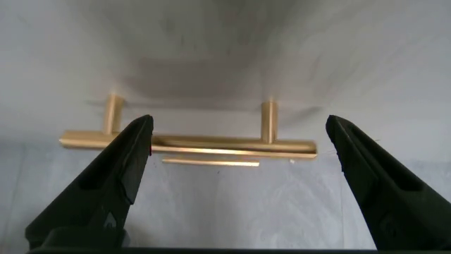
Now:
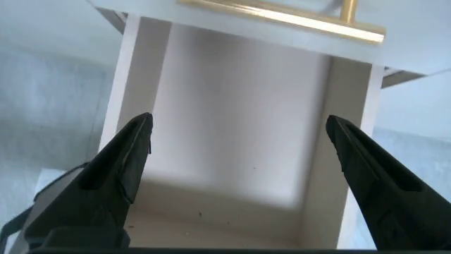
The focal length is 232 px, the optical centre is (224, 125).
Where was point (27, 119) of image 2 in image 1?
out of view
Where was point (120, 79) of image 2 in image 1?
out of view
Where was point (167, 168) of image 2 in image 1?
out of view
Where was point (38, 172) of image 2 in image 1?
out of view
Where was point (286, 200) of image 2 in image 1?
out of view
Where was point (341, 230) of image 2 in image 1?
out of view
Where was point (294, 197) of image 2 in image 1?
out of view
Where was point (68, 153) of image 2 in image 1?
out of view
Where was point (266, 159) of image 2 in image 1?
out of view
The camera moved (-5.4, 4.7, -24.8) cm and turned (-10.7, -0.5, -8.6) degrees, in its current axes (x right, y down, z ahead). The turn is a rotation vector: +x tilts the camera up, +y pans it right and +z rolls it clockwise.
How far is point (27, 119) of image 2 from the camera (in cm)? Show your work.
Same point in image 1: out of view, so can't triangulate
Depth by eye ≈ 79.2 cm
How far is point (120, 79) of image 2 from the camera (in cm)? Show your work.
Same point in image 1: out of view, so can't triangulate
Depth by eye ≈ 30.6 cm
